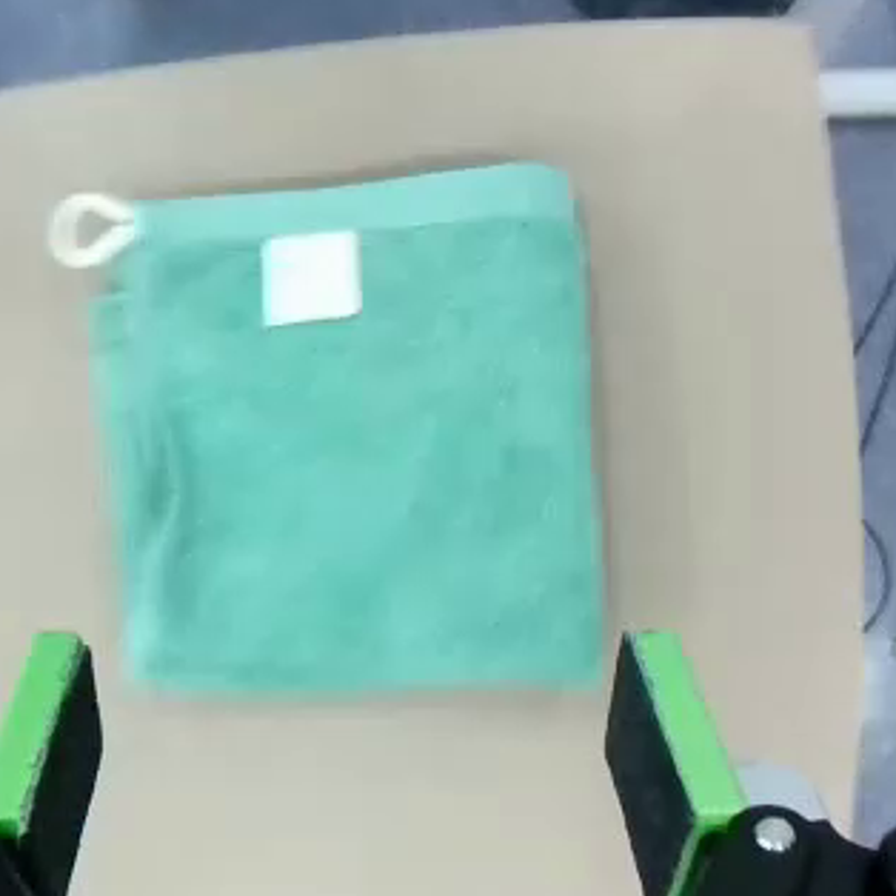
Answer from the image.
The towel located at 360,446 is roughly 7.0 inches across.
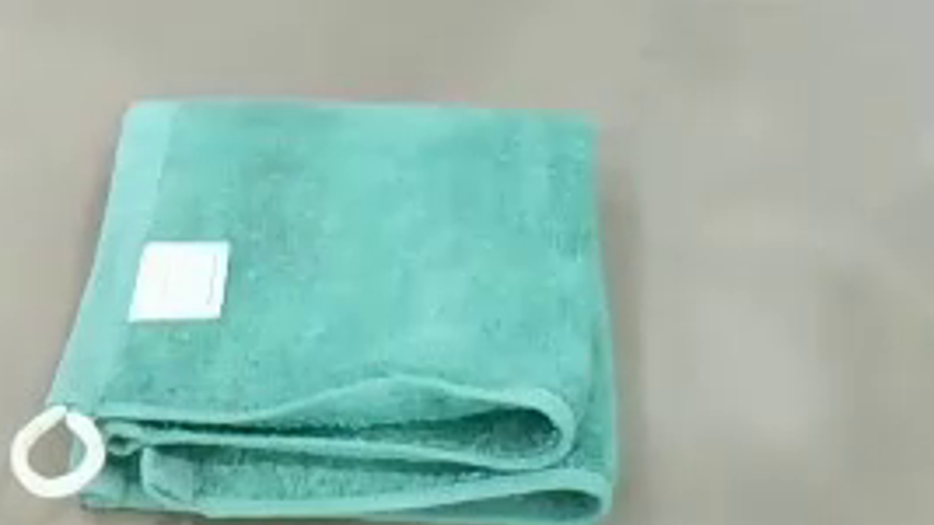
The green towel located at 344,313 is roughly 7.1 inches across.
